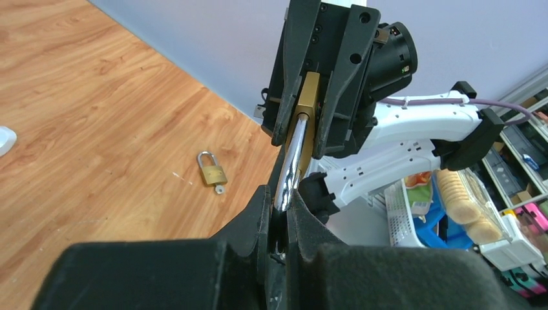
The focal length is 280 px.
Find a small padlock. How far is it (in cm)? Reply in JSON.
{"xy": [214, 175], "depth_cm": 56.3}
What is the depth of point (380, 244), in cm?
78.0
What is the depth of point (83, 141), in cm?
46.2
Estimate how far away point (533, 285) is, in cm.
315.2
